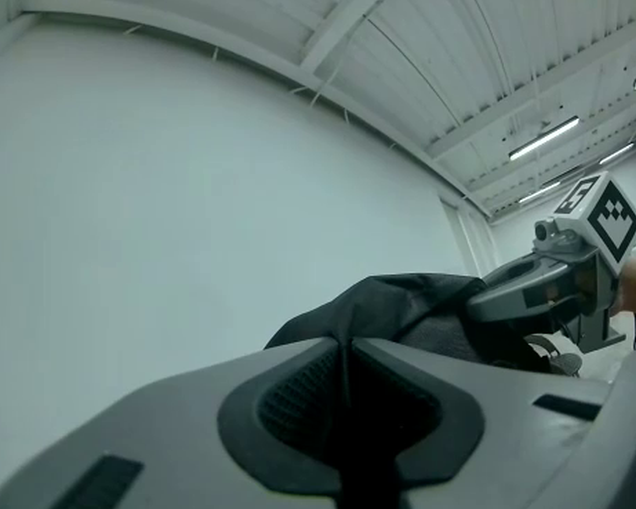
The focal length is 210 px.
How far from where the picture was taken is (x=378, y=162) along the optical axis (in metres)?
1.87

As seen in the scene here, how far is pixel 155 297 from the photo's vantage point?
60.6cm

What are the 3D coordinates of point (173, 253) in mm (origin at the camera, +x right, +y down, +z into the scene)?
(-516, 1, 681)

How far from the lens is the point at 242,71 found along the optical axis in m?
1.15

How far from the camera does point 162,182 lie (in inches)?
28.06

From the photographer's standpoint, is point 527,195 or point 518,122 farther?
point 527,195

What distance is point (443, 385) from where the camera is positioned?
6.3cm

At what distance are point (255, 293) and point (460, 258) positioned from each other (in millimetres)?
2633

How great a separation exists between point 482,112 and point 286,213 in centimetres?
278.9

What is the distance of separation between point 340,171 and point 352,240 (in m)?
0.55

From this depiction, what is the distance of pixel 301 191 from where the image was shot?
114.7 centimetres

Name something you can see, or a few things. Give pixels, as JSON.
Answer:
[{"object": "backpack", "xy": [385, 297]}]

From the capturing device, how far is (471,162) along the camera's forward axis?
280.6cm

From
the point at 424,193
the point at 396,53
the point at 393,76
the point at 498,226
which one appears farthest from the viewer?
the point at 498,226

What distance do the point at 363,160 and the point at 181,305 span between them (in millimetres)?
1680

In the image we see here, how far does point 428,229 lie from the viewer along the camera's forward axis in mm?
2046

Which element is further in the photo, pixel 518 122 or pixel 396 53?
pixel 518 122

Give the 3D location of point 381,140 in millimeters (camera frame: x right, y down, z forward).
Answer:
(720, -1343, 2146)
